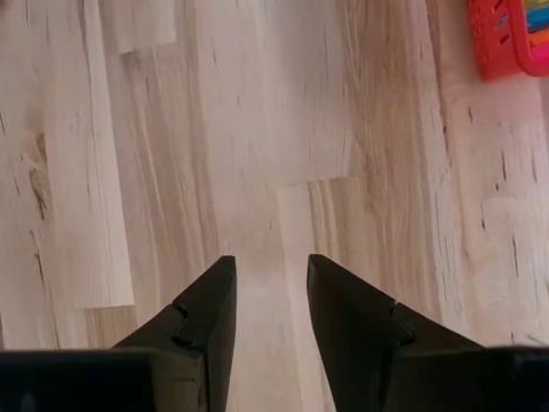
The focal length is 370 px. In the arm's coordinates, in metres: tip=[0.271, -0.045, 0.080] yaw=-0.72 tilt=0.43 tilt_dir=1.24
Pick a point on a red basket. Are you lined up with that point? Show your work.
Red basket: at (488, 21)
Going straight down, the gripper lands at: (291, 249)
Gap right in the picture ≈ 0.088 m
Gap up in the picture ≈ 0.104 m
Picture right, in the arm's axes = (cos(yaw), sin(yaw)) = (cos(-0.72), sin(-0.72)) = (0.752, -0.659)
Picture up, in the arm's axes = (-sin(yaw), cos(yaw)) = (0.659, 0.752)
Move = gap right * picture right + gap up * picture up = 0.088 * (0.752, -0.659) + 0.104 * (0.659, 0.752) = (0.135, 0.020) m
New position = tip + move = (0.271, -0.045) + (0.135, 0.020) = (0.406, -0.025) m
Length of the move = sqrt(0.135^2 + 0.020^2) = 0.136 m
Lined up (within 0.02 m)? 0.136 >= 0.02, so no
